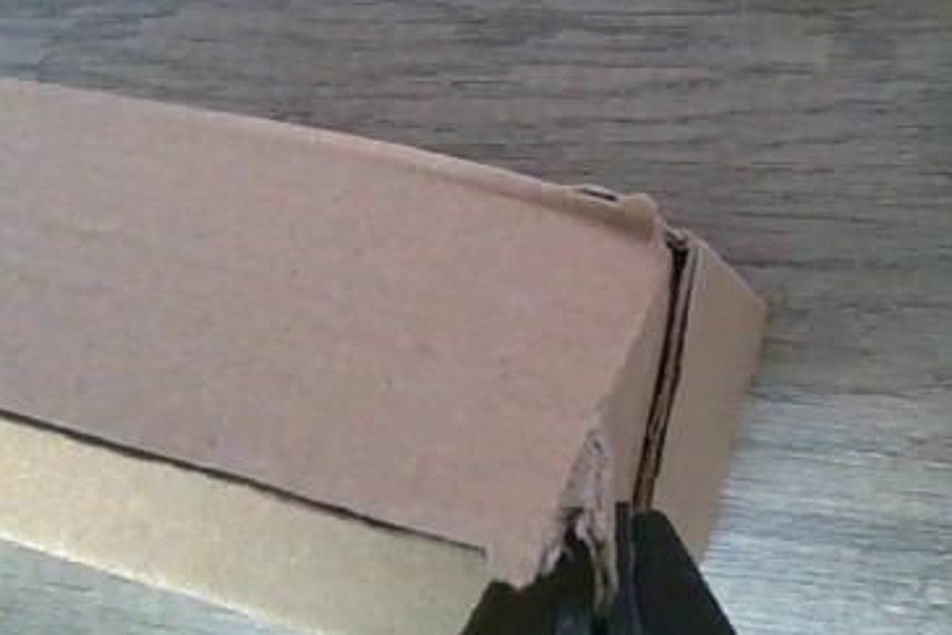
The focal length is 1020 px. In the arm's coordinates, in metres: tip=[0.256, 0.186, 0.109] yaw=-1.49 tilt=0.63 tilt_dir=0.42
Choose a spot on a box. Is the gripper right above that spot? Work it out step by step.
Box: at (317, 382)
Spot straight below the gripper: (595, 574)
Offset right in the picture ≈ -0.025 m
Offset up in the picture ≈ 0.018 m
Picture right, in the arm's axes = (cos(yaw), sin(yaw)) = (cos(-1.49), sin(-1.49)) = (0.081, -0.997)
Picture up, in the arm's axes = (-sin(yaw), cos(yaw)) = (0.997, 0.081)
Move = offset right * picture right + offset up * picture up = -0.025 * (0.081, -0.997) + 0.018 * (0.997, 0.081) = (0.016, 0.026) m
Target = tip + move = (0.256, 0.186) + (0.016, 0.026) = (0.272, 0.212) m
Distance to move = sqrt(0.016^2 + 0.026^2) = 0.031 m
Lined up (within 0.02 m)? 0.031 >= 0.02, so no
